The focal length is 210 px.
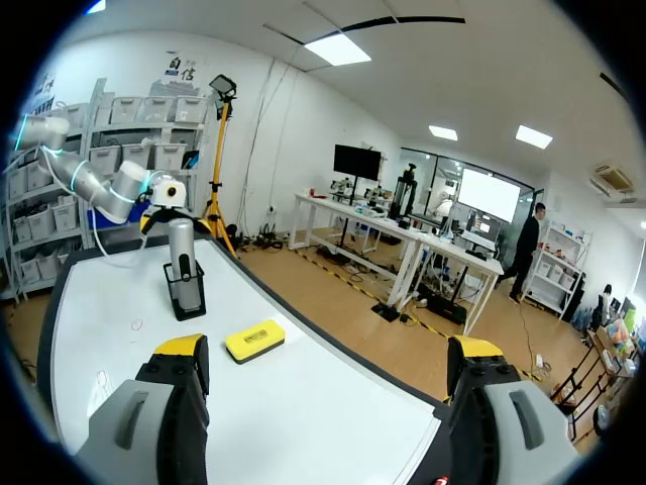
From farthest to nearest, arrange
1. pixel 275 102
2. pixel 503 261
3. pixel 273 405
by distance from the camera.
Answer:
pixel 503 261 > pixel 275 102 > pixel 273 405

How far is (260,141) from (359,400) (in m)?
2.895

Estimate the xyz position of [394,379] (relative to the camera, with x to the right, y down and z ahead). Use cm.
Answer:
(12.1, 24.2, 32.3)

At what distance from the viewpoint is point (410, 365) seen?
1.270 meters

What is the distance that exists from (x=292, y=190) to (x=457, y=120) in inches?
128.46

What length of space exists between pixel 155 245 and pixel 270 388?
0.651 meters

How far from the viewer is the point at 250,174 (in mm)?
2553

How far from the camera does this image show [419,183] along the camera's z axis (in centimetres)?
537.5

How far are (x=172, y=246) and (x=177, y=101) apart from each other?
1.748 m

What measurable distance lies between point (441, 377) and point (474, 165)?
5.332m

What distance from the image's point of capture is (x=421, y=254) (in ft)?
5.646

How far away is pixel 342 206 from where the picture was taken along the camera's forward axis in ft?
7.391

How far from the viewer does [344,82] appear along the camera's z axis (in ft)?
8.821

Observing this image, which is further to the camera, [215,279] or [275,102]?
[275,102]

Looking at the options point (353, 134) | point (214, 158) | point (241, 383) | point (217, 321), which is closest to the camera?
point (241, 383)

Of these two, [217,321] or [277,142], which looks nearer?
[217,321]

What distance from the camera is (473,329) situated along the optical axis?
171.3cm

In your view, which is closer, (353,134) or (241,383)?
(241,383)

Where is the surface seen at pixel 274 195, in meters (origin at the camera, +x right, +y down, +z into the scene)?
(-0.790, -0.752, 2.970)

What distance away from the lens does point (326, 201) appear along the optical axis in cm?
242.0

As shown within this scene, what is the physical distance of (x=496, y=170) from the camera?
395.2 cm

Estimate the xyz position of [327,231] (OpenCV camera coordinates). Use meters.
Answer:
(-0.015, -0.282, 3.907)

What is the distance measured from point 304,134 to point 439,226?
2.410 metres
